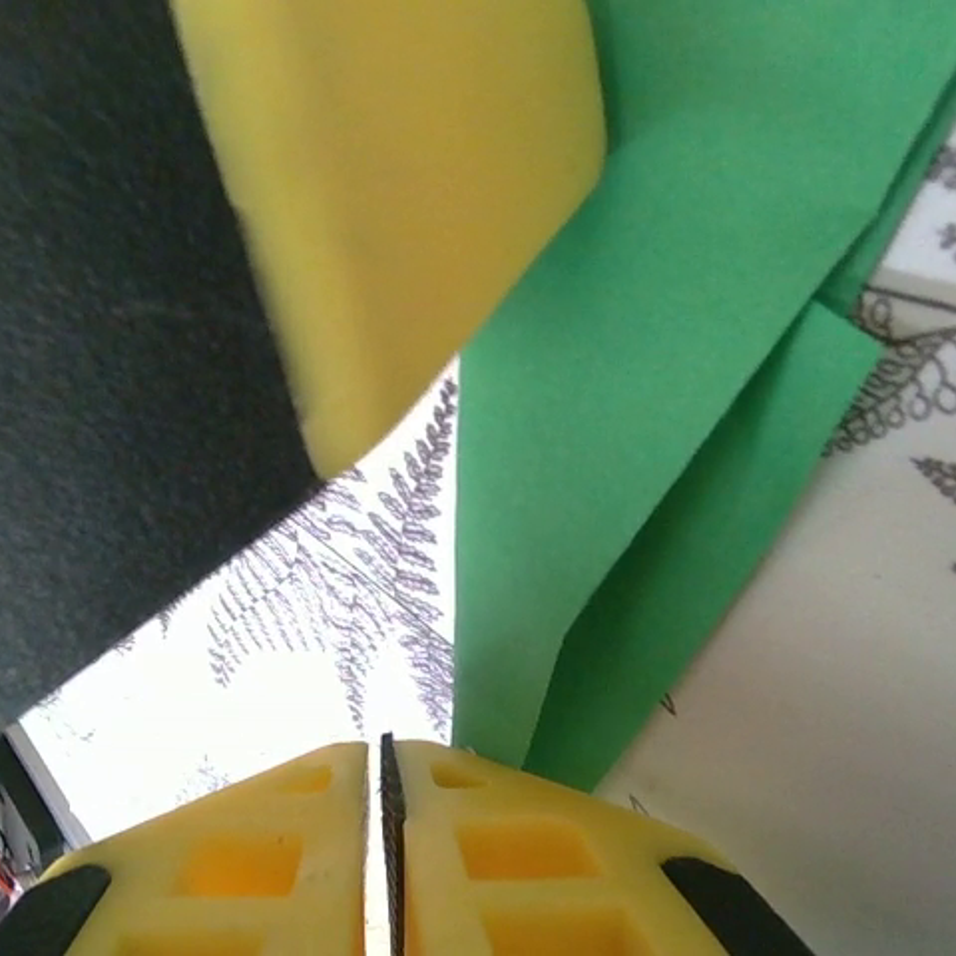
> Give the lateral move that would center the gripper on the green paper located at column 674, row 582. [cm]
right: 2.7 cm
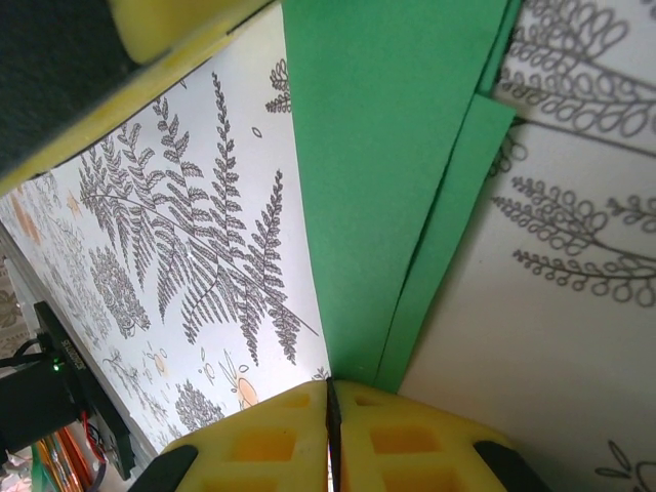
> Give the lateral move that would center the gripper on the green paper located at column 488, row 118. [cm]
right: 1.9 cm
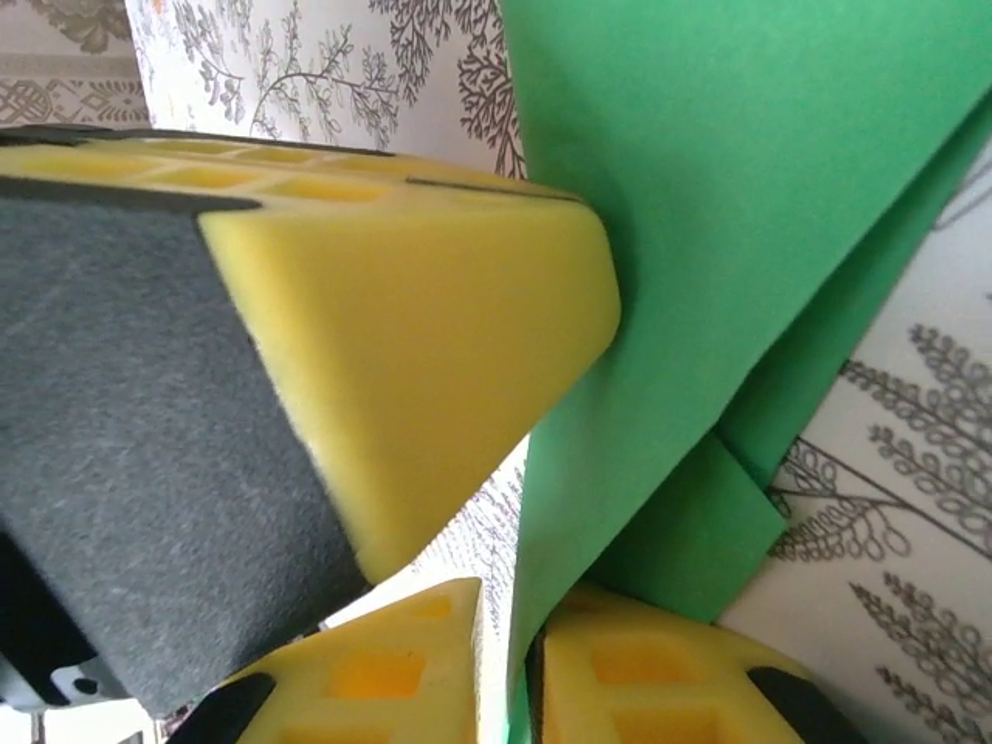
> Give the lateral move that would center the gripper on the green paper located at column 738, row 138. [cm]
right: 1.9 cm
